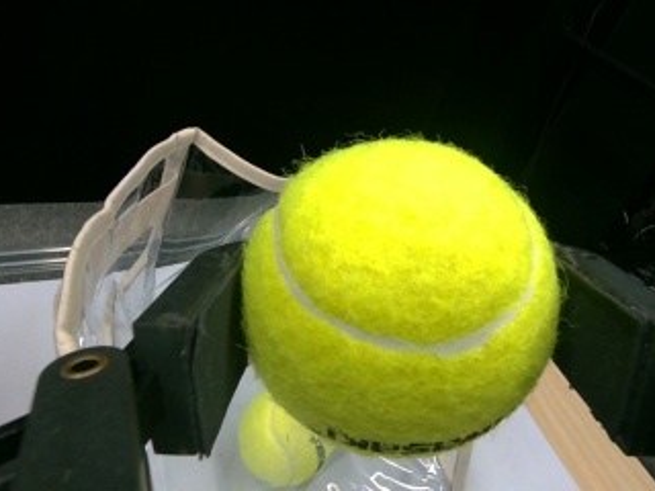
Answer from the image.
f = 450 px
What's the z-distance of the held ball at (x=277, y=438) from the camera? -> ~287 mm.
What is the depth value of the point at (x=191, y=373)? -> ~65 mm.
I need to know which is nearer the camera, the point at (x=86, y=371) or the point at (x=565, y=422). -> The point at (x=86, y=371).
